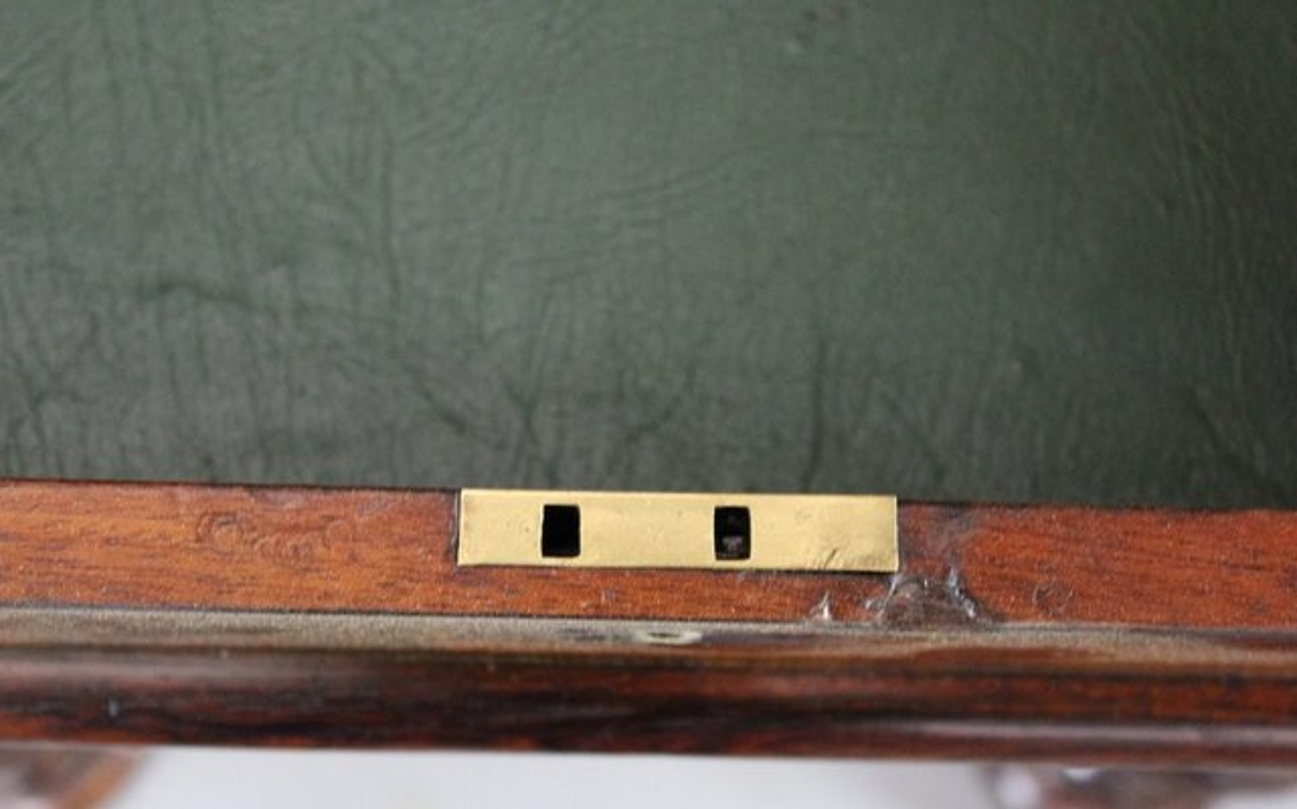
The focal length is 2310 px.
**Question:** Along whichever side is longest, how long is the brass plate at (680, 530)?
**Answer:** 2.4 inches

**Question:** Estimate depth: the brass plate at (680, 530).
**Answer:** 13.0 inches

